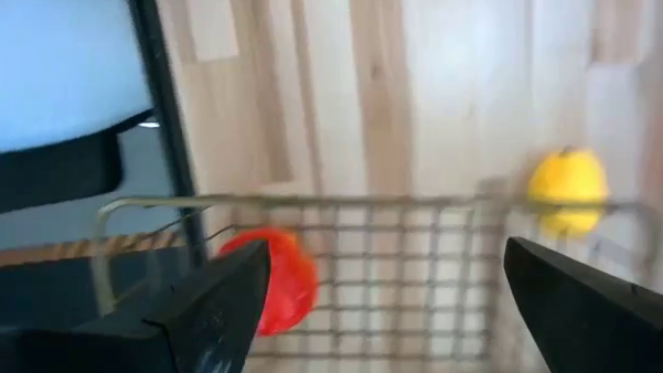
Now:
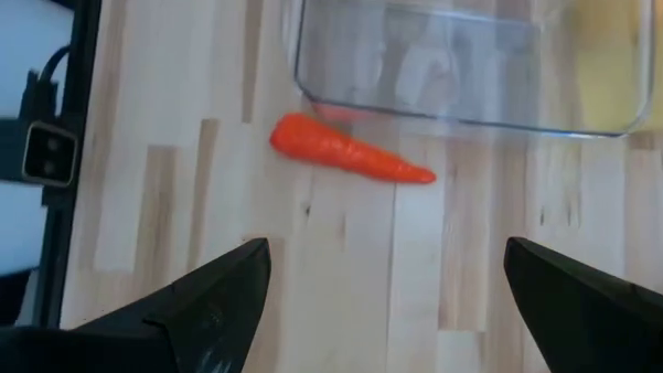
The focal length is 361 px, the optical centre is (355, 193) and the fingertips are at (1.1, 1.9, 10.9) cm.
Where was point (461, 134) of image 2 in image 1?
out of view
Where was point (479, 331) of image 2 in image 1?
[638, 63]
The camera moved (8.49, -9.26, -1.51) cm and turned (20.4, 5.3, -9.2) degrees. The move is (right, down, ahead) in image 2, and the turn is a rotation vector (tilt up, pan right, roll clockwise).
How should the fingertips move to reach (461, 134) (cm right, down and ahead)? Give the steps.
Match in image 1: out of view, so can't triangulate
Estimated depth: about 33.3 cm
Right of the camera = (x - centre x) * depth / focal length = (461 - 355) * 33.3 / 361 = 9.8 cm
Down from the camera = (y - centre y) * depth / focal length = (134 - 193) * 33.3 / 361 = -5.4 cm
Offset = (right, down, depth) - fingertips = (9.8, -5.4, 33.3) - (1.1, 1.9, 10.9) = (8.7, -7.3, 22.4) cm
Would closing now pinch that exact spot? no
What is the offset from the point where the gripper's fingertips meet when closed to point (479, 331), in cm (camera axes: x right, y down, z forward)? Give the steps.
Match in image 1: (638, 63)
Lens distortion: small
Without the rotation = (638, 63) rotated by (-20.4, -5.3, 9.2) degrees = (584, 239)
Disparity in x = 584 - 479 = 105 px
Pixels from centre = 584 - 355 = 229 px
Depth = (focal length * move right - pixels from centre * move ahead) / disparity = (361 * 8.49 - 229 * (-1.51)) / 105 = (3064.89 - (-345.79)) / 105 = 3410.68 / 105 = 32.5 cm
Right of the camera = (x - centre x) * depth / focal length = (479 - 355) * 32.5 / 361 = 11.2 cm
Down from the camera = (y - centre y) * depth / focal length = (331 - 193) * 32.5 / 361 = 12.4 cm
Offset = (right, down, depth) - fingertips = (11.2, 12.4, 32.5) - (1.1, 1.9, 10.9) = (10.1, 10.5, 21.6) cm
Would closing now pinch that exact spot? no
